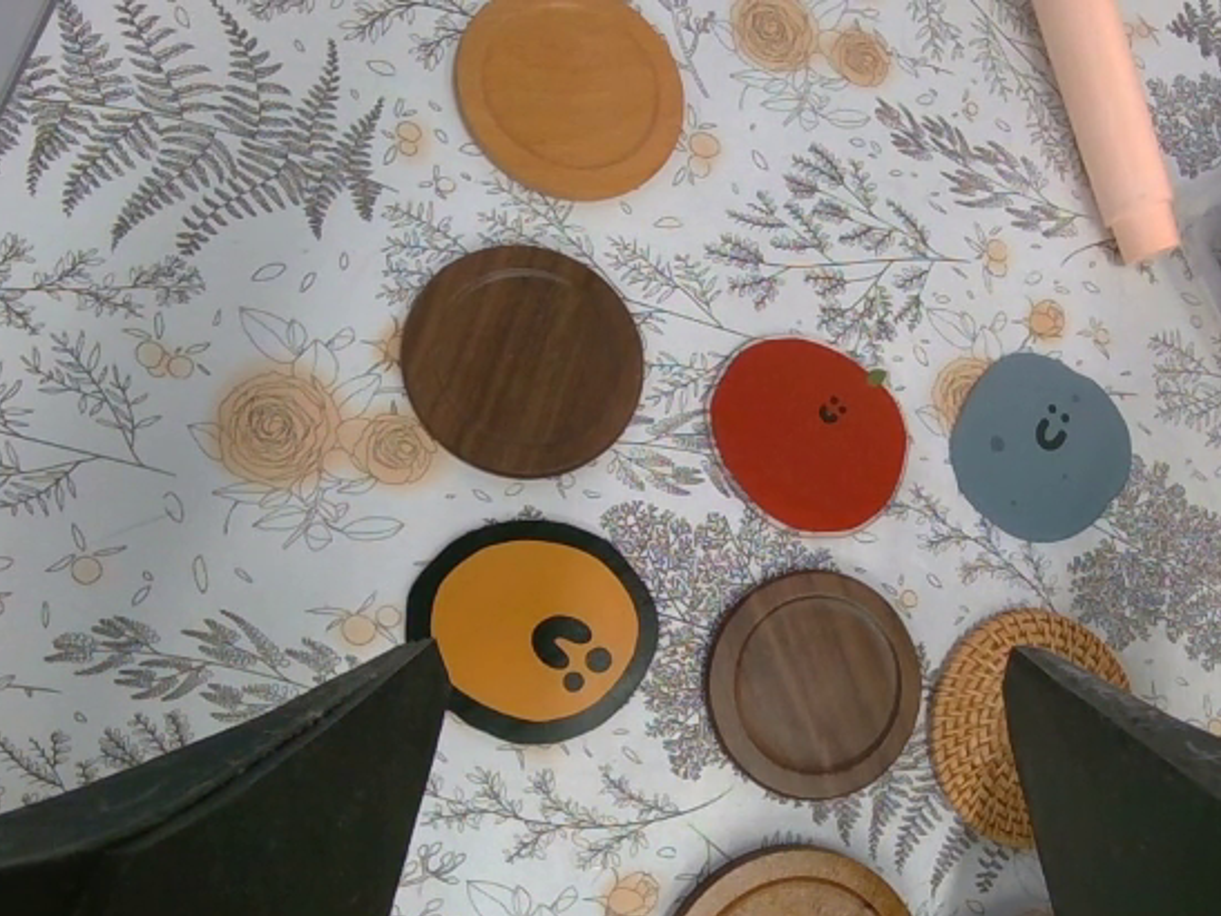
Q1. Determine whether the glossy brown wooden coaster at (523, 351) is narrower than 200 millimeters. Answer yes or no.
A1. Yes.

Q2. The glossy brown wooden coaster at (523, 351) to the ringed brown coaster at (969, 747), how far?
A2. 237 millimeters.

